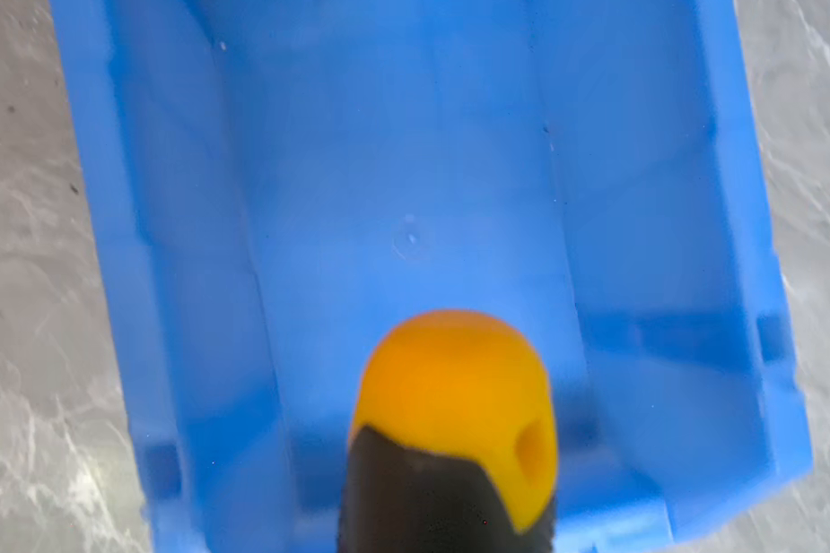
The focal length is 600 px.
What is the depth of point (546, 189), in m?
0.25
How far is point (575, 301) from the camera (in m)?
0.25
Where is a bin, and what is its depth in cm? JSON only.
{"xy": [394, 1], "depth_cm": 24.0}
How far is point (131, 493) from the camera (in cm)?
23.5
